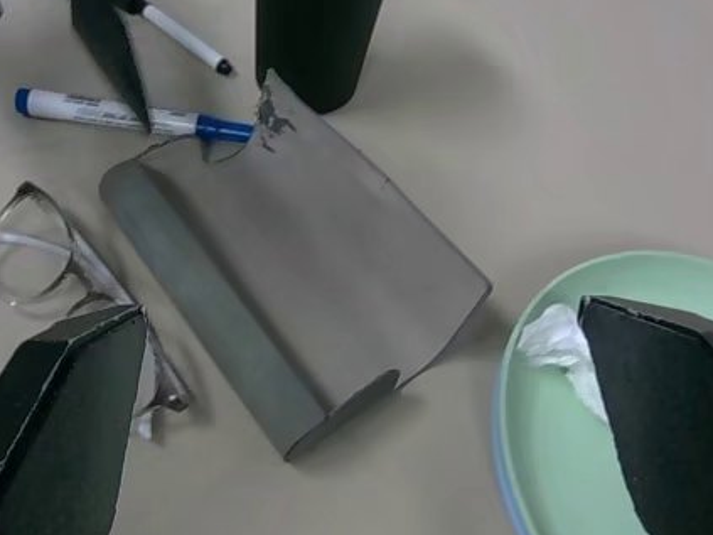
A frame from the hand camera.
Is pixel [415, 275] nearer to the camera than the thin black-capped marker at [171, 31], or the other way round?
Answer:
pixel [415, 275]
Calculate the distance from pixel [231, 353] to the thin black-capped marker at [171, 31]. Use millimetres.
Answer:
about 219 mm
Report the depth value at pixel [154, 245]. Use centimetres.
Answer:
about 27.1 cm
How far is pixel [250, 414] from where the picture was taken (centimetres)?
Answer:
about 26.4 cm
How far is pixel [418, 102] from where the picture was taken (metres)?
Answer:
about 0.384 m
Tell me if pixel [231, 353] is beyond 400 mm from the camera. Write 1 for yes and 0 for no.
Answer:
0
